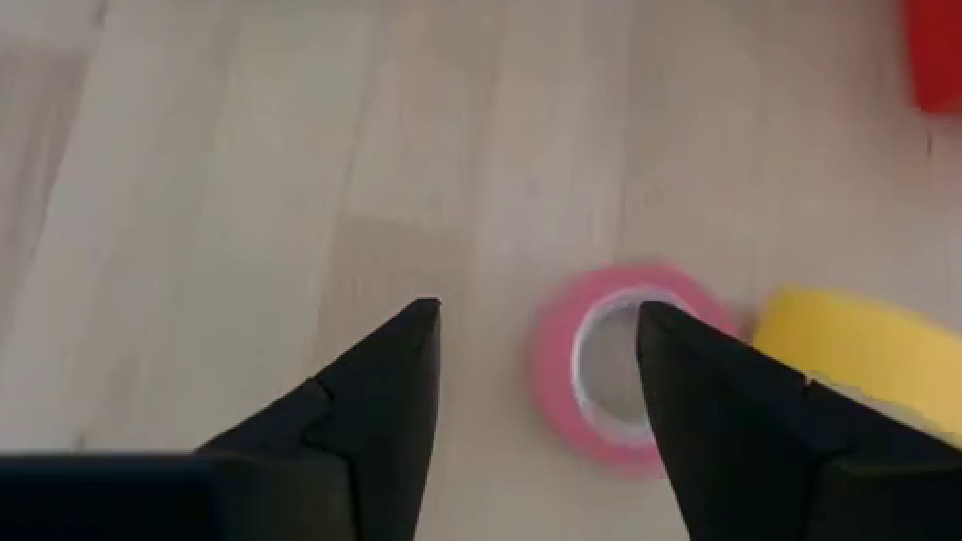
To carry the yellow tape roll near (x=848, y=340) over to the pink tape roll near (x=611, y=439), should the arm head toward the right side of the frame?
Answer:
no
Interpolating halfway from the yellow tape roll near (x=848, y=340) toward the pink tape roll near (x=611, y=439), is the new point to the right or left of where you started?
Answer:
left
